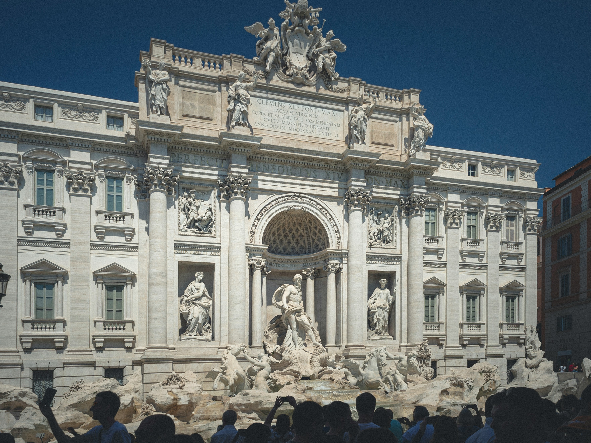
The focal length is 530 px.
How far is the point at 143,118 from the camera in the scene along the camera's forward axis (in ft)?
75.3

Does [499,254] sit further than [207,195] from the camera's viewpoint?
Yes

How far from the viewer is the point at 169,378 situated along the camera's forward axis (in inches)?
820

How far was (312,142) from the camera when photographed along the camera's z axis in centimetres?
2571

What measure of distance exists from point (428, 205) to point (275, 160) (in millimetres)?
9110

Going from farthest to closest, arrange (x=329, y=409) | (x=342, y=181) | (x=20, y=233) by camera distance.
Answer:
(x=342, y=181) > (x=20, y=233) > (x=329, y=409)

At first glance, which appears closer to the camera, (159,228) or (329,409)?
(329,409)

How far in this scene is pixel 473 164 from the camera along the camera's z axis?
98.8 feet

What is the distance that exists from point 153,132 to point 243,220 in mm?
5375

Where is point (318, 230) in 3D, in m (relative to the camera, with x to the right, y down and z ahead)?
(1.13, 0.43, 26.18)

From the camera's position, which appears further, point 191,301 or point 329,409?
point 191,301

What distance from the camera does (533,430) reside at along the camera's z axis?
3327mm

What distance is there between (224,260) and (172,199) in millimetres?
3493

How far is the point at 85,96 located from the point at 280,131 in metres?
8.76

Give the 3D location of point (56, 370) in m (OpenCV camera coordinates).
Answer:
(-9.68, 6.02, 20.91)

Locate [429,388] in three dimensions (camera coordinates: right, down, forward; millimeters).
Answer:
(5063, 6359, 20040)

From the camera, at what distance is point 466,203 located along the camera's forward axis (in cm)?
2938

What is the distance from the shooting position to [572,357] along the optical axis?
3308 cm

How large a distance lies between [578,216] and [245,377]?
81.6ft

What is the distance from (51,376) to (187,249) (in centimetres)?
756

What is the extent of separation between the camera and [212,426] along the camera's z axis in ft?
51.2

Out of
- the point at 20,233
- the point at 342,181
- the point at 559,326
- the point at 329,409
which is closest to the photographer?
the point at 329,409

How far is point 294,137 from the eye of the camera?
25486 mm
